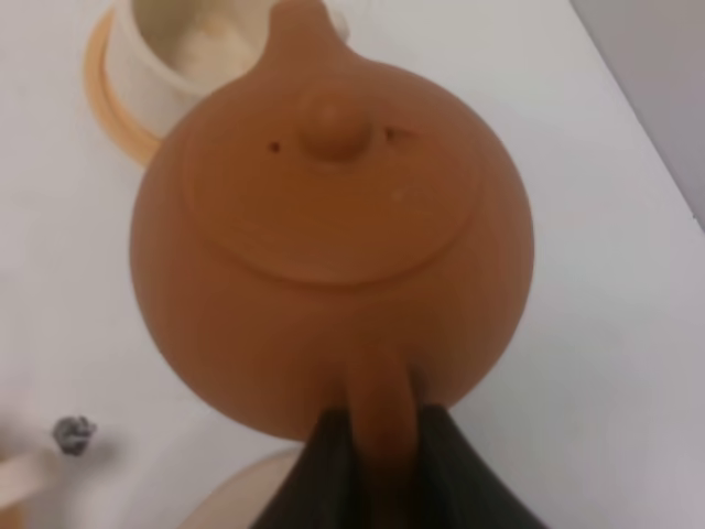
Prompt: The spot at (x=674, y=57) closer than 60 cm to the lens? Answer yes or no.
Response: yes

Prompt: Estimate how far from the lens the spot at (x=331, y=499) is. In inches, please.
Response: Roughly 3.4 in.

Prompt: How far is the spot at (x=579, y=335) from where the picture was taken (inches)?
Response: 10.6 in or so.

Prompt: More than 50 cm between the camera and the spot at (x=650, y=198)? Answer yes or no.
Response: no

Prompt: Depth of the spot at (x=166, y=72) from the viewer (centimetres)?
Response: I'd say 17.9 cm.

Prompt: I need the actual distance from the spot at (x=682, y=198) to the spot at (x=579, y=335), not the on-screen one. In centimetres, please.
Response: Roughly 10.3 cm in a straight line.

